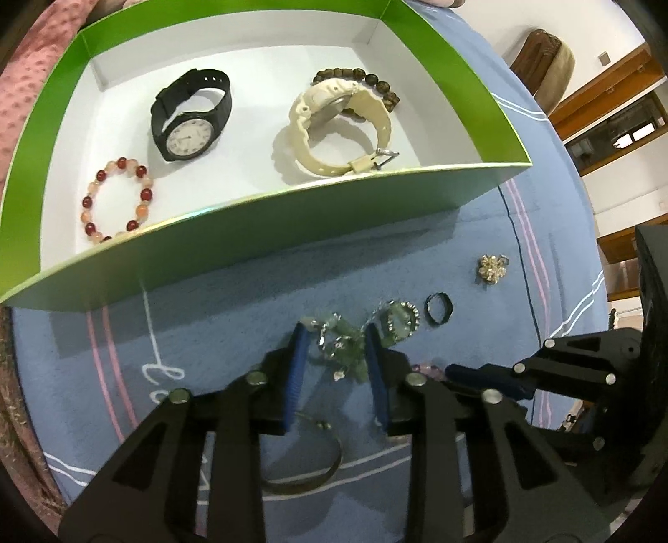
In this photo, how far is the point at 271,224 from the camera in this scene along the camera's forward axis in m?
0.090

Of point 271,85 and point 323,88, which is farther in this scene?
point 271,85

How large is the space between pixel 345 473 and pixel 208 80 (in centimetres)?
27.9

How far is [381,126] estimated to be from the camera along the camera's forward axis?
152 mm

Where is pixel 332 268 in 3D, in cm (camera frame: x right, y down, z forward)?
(0.0, 0.1, 14.4)

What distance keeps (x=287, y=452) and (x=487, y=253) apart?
20.1cm

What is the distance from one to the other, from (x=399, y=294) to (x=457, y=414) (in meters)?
0.093

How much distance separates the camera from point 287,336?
0.130 m

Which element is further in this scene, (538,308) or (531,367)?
(538,308)

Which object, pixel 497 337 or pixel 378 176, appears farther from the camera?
pixel 497 337

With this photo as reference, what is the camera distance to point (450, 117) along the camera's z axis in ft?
0.510

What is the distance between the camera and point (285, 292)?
13.4 cm

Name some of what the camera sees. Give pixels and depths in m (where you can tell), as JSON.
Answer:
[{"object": "blue cloth", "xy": [234, 301], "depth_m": 0.126}, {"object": "green bead bracelet", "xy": [347, 347]}, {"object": "green box", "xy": [292, 226]}]

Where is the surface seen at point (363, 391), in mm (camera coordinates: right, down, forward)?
(17, 72, 135)

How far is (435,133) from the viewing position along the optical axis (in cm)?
17.3

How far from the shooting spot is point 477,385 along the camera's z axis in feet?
0.401

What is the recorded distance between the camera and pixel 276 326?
0.426 ft

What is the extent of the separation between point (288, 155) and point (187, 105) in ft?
0.297
